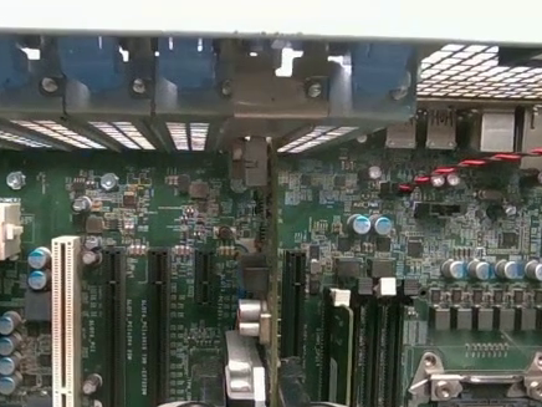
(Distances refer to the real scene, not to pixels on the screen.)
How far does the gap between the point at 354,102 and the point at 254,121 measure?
0.080 ft

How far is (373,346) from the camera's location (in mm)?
231

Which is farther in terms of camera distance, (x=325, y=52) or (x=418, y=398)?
(x=418, y=398)

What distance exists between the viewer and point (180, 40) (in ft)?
0.320

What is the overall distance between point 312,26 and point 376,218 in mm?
162

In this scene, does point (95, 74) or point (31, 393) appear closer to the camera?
point (95, 74)

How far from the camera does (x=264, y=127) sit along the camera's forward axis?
0.134m

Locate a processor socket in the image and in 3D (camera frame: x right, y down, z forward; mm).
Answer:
[482,380], at (99, 83, 236)

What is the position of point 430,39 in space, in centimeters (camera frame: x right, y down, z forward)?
(2.4, -2.5, 7.9)

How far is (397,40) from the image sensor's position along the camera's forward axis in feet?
0.261

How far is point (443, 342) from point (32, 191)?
204 millimetres

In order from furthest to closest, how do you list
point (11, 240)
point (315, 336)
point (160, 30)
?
point (315, 336) → point (11, 240) → point (160, 30)

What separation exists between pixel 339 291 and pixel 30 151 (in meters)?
0.149

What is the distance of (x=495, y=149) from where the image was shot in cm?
21.2

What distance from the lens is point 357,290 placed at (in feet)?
0.706

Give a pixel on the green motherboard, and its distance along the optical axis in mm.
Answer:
[185, 293], 221 mm

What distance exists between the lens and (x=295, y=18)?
0.076m

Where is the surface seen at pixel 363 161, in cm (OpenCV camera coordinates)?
(4.2, -1.9, 23.2)

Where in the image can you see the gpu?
(249, 391)

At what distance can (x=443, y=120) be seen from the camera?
0.723 feet
